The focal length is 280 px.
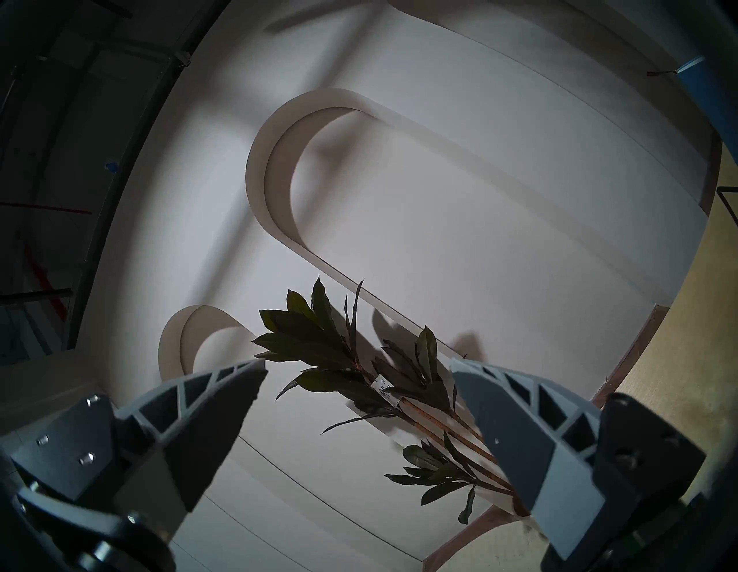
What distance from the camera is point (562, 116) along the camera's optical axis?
3.419 ft

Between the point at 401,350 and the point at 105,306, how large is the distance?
203.3 cm

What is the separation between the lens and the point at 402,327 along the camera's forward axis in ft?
4.130

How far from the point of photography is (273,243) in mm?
1370

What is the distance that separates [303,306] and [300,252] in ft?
1.481

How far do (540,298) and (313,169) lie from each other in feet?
4.413

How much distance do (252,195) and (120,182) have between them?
1.060 meters

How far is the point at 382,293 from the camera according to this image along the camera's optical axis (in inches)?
57.73

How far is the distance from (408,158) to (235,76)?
1.068m

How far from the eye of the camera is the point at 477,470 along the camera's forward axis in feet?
3.354

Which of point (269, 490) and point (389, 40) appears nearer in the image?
point (389, 40)

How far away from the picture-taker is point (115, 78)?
129.5 centimetres

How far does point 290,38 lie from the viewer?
1.293 m

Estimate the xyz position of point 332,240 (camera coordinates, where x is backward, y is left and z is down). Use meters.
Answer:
(-1.509, 0.160, -0.238)

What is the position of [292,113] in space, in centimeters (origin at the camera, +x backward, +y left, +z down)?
(-141.5, 36.8, -90.9)

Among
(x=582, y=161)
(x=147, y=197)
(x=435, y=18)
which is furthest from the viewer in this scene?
(x=147, y=197)

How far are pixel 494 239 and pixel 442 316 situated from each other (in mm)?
449

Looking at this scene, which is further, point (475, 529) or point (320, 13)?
point (475, 529)

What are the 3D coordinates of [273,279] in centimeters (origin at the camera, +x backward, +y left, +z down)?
(-138.5, 44.3, -2.4)

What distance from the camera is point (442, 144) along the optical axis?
4.060 feet

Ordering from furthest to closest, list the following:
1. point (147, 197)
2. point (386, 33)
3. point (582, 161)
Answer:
point (147, 197) > point (386, 33) > point (582, 161)

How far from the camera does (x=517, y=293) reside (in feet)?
4.296

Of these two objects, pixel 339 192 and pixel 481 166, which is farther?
pixel 339 192
